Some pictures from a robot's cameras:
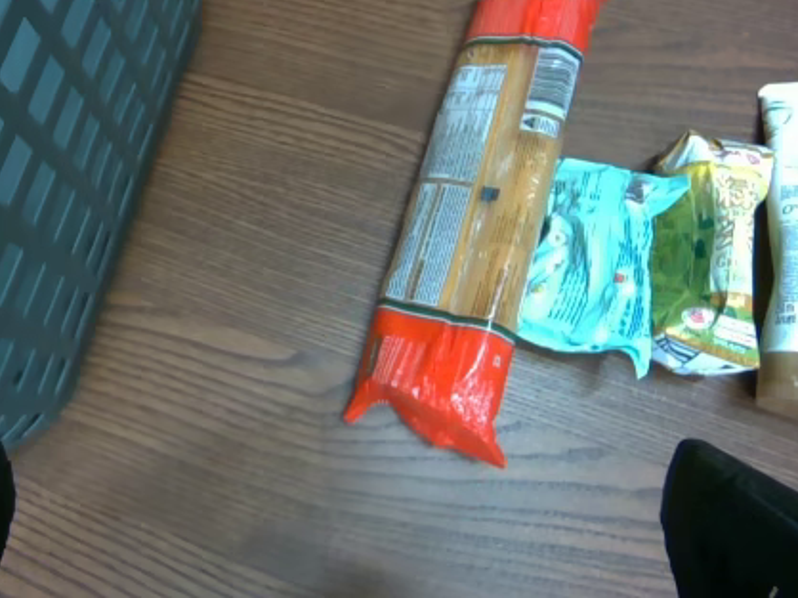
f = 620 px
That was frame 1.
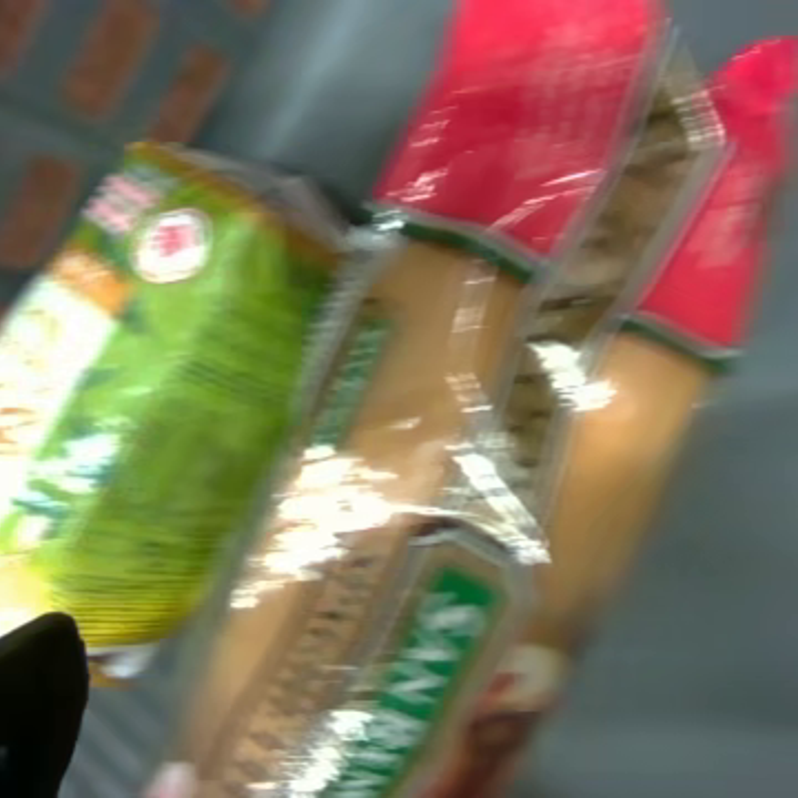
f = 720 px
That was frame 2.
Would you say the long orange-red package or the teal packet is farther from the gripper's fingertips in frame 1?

The teal packet.

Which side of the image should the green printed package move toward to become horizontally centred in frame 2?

Right.

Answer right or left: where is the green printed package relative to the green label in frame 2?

Left.

